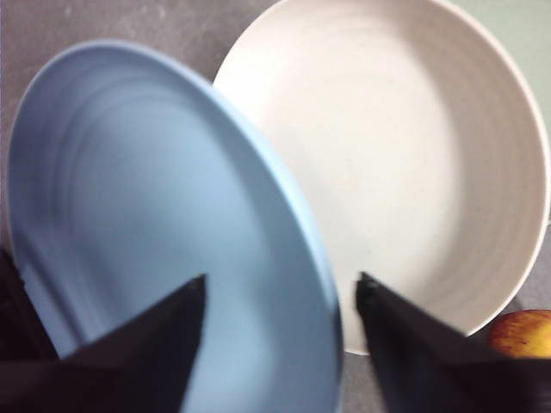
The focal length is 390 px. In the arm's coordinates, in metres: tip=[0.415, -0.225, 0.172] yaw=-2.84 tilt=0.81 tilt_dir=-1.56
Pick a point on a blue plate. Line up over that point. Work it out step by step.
Blue plate: pixel (154, 198)
Going straight down, the gripper lands at: (260, 301)
Gap right in the picture ~ -0.047 m
Gap up in the picture ~ 0.049 m
Picture right, in the arm's axes = (cos(yaw), sin(yaw)) = (cos(-2.84), sin(-2.84)) = (-0.955, -0.297)
Picture up, in the arm's axes = (-sin(yaw), cos(yaw)) = (0.297, -0.955)
Move = gap right * picture right + gap up * picture up = -0.047 * (-0.955, -0.297) + 0.049 * (0.297, -0.955) = (0.059, -0.033) m
New position = tip + move = (0.415, -0.225) + (0.059, -0.033) = (0.474, -0.258) m
Length of the move = sqrt(0.059**2 + (-0.033)**2) = 0.068 m
Already lined up (within 0.02 m)? 0.068 >= 0.02, so no
